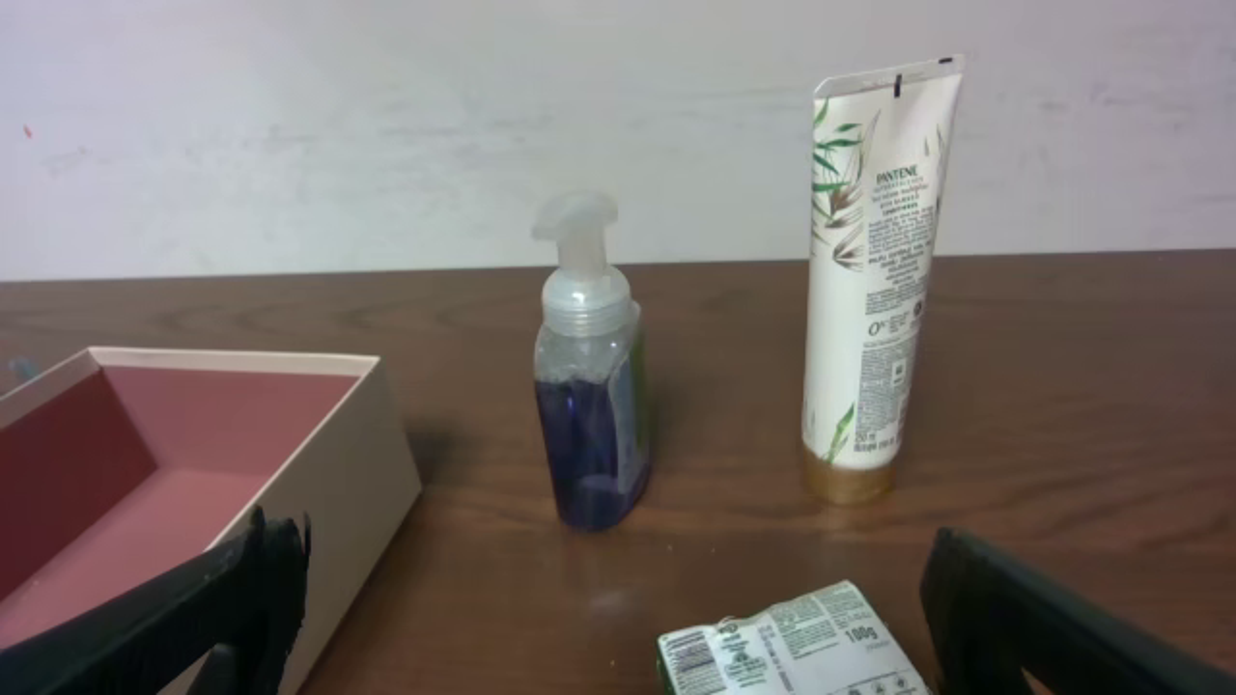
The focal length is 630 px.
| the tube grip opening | 5 cm |
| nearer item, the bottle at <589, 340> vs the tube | the tube |
